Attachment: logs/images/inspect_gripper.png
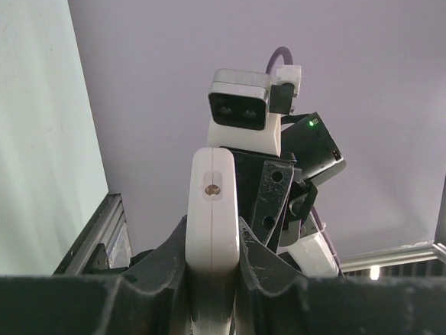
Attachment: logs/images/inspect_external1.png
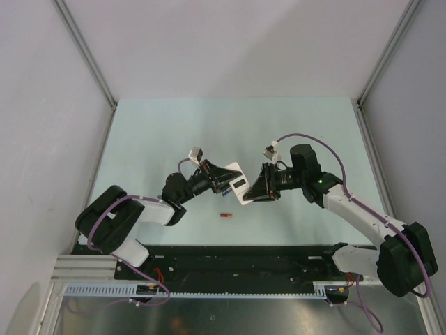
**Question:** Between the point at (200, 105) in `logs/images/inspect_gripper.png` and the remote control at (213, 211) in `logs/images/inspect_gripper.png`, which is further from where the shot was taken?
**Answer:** the point at (200, 105) in `logs/images/inspect_gripper.png`

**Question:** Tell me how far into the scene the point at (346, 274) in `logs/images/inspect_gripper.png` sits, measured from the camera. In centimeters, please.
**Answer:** 88.6 cm

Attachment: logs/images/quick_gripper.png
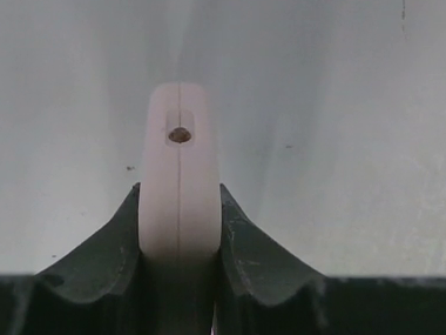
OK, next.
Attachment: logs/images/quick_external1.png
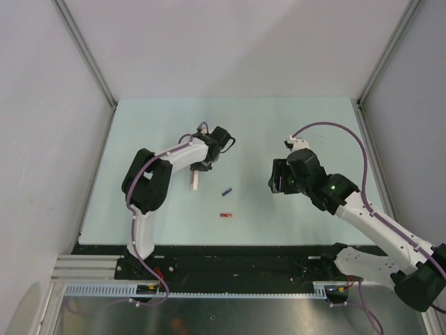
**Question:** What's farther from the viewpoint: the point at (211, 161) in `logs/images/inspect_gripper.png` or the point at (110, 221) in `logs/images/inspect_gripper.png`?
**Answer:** the point at (110, 221) in `logs/images/inspect_gripper.png`

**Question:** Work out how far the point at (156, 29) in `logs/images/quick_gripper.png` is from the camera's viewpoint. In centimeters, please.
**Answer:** 15.3 cm

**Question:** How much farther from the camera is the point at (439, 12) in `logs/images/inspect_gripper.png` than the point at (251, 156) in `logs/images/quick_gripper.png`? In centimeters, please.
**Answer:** 52.4 cm

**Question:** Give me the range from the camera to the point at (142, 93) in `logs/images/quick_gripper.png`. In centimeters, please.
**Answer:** 16.4 cm

